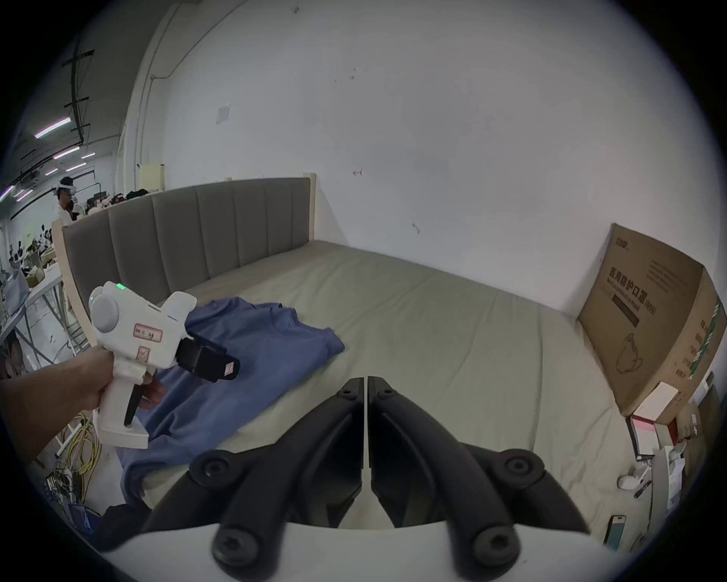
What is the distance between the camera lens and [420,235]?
0.95 m

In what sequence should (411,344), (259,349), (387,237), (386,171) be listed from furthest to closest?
(387,237), (386,171), (411,344), (259,349)

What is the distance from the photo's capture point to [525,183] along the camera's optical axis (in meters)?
0.65

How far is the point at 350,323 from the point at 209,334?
0.36 meters

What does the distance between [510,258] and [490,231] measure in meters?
0.16

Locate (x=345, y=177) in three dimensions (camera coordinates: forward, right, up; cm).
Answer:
(99.8, -9.0, 58.3)

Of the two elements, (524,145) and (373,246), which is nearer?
(524,145)

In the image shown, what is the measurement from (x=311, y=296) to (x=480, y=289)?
0.68m

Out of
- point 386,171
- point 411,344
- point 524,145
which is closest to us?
point 411,344

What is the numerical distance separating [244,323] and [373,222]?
78.5 cm

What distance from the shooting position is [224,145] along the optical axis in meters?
1.28

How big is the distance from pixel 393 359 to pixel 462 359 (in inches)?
6.67

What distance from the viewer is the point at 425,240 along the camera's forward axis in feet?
3.13

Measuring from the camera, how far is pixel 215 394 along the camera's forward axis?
30.4 cm

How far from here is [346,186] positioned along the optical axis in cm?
102.0

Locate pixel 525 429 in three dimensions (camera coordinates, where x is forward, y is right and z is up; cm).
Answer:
(28.4, 31.9, -27.1)

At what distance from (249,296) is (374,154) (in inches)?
32.57

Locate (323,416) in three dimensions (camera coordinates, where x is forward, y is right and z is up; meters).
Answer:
(0.072, -0.015, -0.048)

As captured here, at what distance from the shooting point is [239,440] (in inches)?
9.76

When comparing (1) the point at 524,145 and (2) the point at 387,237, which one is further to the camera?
(2) the point at 387,237

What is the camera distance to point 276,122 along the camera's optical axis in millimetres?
1012

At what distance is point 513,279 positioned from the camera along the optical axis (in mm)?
824

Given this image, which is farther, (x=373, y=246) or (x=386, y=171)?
(x=373, y=246)
